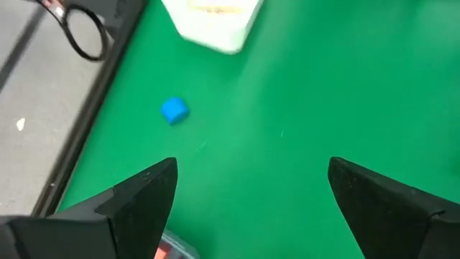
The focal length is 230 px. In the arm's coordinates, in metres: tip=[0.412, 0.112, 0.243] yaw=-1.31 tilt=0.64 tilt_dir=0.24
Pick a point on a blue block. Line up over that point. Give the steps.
Blue block: at (175, 108)
Going straight down, the gripper lands at: (236, 193)
Offset right in the picture: about -0.093 m
Offset up in the picture: about 0.121 m
Picture right, in the arm's axes = (cos(yaw), sin(yaw)) = (cos(-1.31), sin(-1.31)) = (0.258, -0.966)
Picture up, in the arm's axes = (-sin(yaw), cos(yaw)) = (0.966, 0.258)
Move = offset right * picture right + offset up * picture up = -0.093 * (0.258, -0.966) + 0.121 * (0.966, 0.258) = (0.093, 0.121) m
Goal = tip + move = (0.412, 0.112) + (0.093, 0.121) = (0.505, 0.233) m
Distance to move = sqrt(0.093^2 + 0.121^2) = 0.153 m
Lined up already (within 0.02 m)? 0.153 >= 0.02, so no
